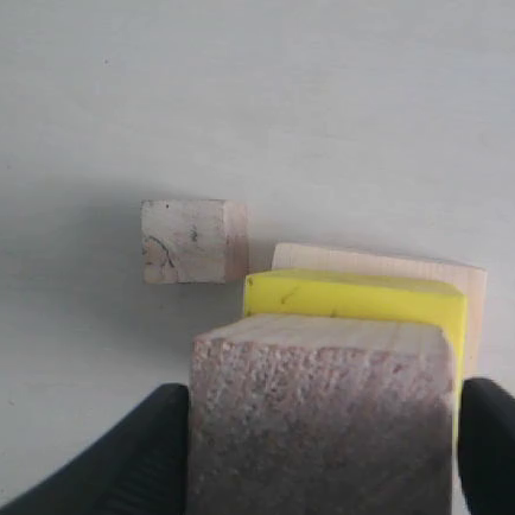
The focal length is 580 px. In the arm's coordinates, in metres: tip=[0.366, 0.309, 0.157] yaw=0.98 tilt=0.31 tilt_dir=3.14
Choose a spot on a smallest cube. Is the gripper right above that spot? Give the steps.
Smallest cube: pixel (195, 242)
Spot straight below the gripper: (325, 425)
Gap right in the image ≈ -0.083 m
Gap up in the image ≈ 0.025 m
Image right, in the arm's axes = (cos(yaw), sin(yaw)) = (cos(0.98), sin(0.98)) = (0.557, 0.830)
Image up, in the arm's axes = (-sin(yaw), cos(yaw)) = (-0.830, 0.557)
Move = gap right × image right + gap up × image up = -0.083 × (0.557, 0.830) + 0.025 × (-0.830, 0.557) = (-0.067, -0.055) m
New position = tip + move = (0.366, 0.309) + (-0.067, -0.055) = (0.299, 0.254) m
Length of the move = √((-0.067)² + (-0.055)²) = 0.087 m
Lined up (within 0.02 m)? 0.087 ≥ 0.02, so no
